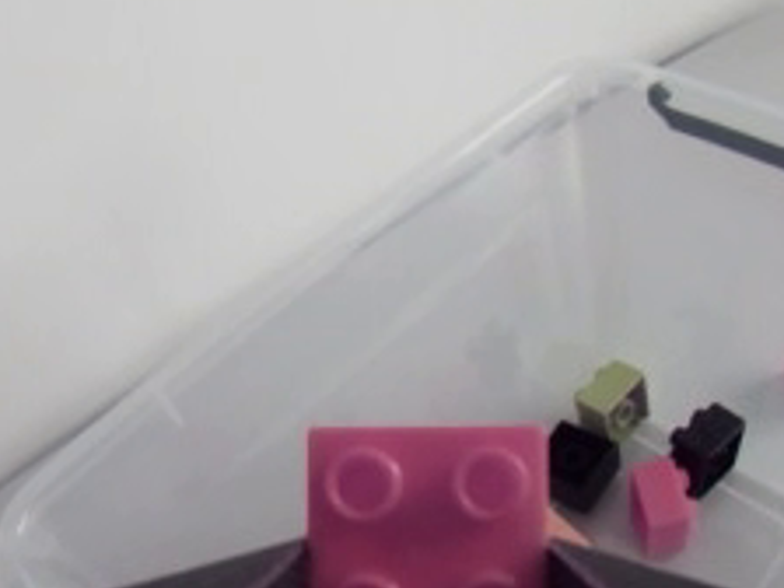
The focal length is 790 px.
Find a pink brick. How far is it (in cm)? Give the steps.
Pixel: (432, 495)
Endpoints: (309, 542), (544, 542)
Size in pixels = 544 - 309 = 235 px
Actual size: about 3.0 cm
Distance = focal length * actual size / size in pixels = 790 * 3.0 / 235 = 10.1 cm
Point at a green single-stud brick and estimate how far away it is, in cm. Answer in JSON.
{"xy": [610, 400], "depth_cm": 36.1}
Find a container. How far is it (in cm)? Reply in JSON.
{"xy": [663, 229], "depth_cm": 31.9}
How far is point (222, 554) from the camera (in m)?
0.24
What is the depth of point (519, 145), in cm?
28.3
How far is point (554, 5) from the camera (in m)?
0.54
